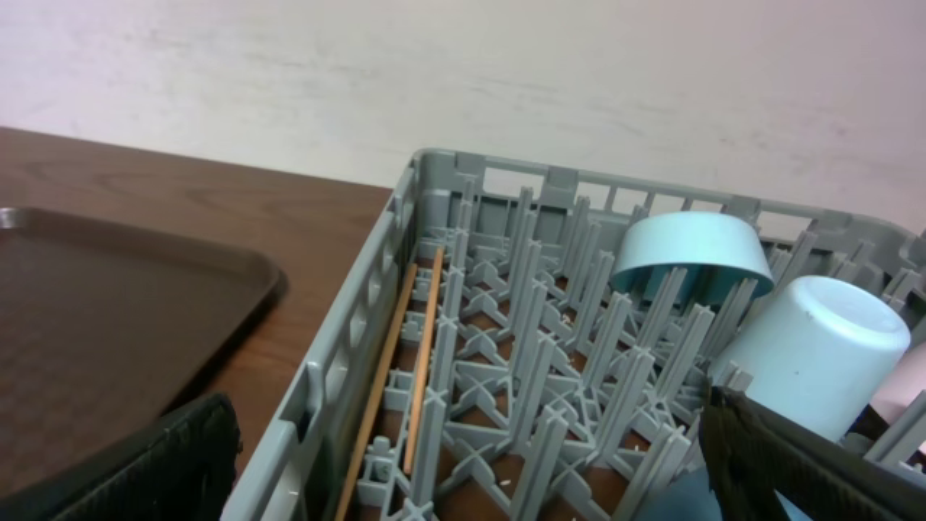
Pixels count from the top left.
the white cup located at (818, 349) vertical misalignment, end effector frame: 7.2 cm down.
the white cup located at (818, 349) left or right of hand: Right.
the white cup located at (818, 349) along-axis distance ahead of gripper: 12.9 cm.
